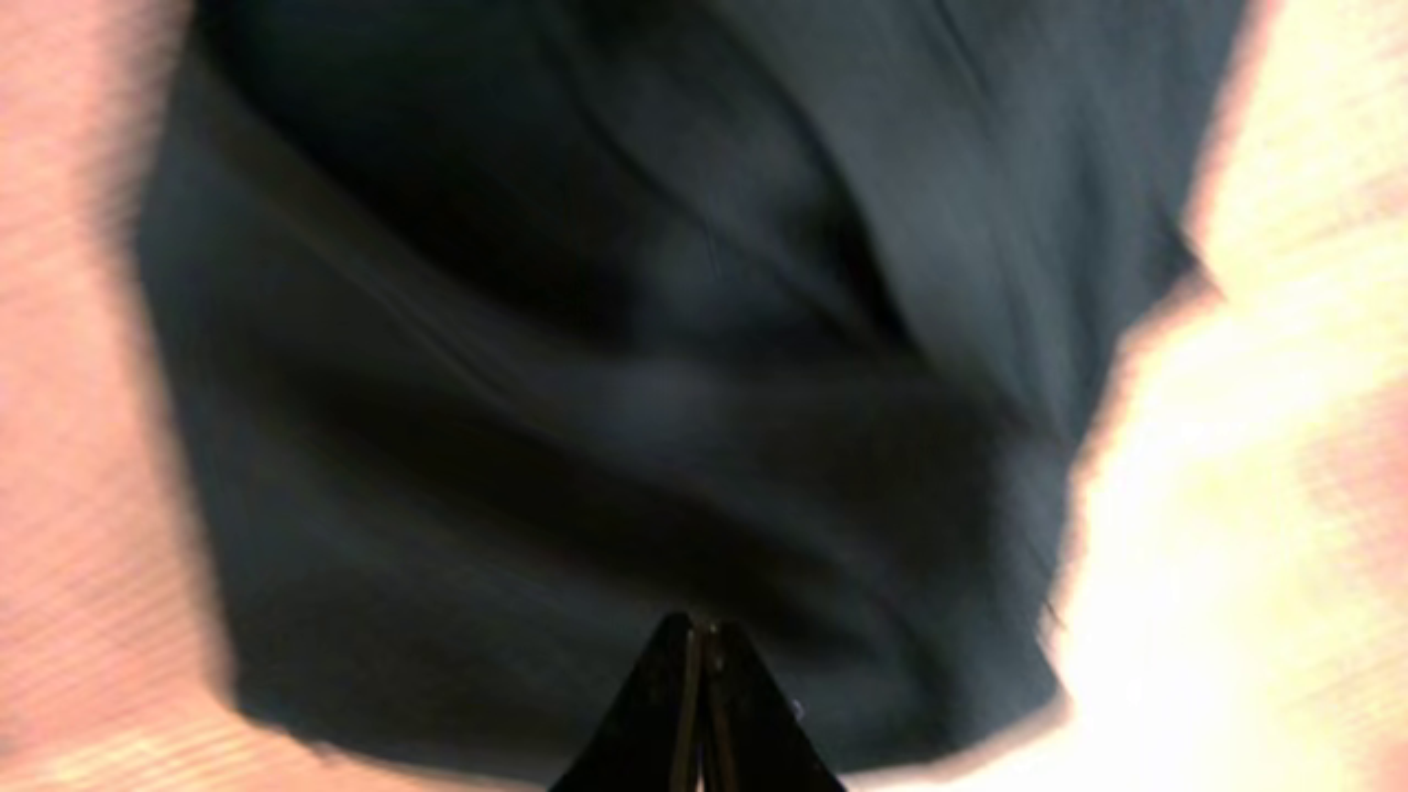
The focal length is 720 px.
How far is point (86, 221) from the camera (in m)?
0.160
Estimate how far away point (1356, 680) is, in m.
0.297
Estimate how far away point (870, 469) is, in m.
0.216
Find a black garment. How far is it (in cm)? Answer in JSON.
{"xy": [647, 284], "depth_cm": 18.5}
